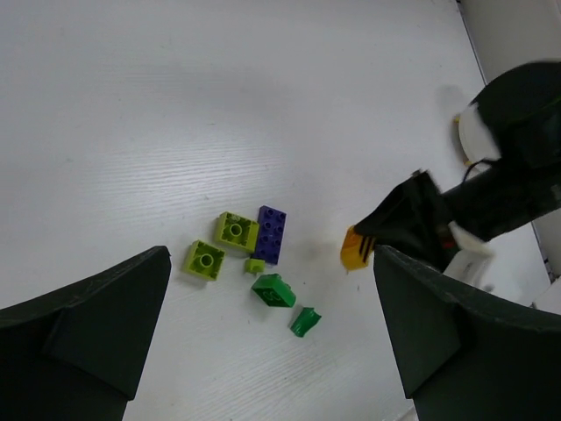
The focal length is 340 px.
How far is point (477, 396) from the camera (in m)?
0.073
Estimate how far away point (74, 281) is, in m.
0.292
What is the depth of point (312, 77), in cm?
49.1
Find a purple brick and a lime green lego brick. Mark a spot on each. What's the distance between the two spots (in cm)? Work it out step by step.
Purple brick: pixel (272, 219), depth ≈ 39.7 cm
Lime green lego brick: pixel (203, 260), depth ≈ 34.3 cm
Offset in the image plane ≈ 7.8 cm
Depth offset = 39.7 - 34.3 = 5.4 cm
Distance = sqrt(offset in the image plane^2 + depth offset^2) = sqrt(7.8^2 + 5.4^2) = 9.5 cm
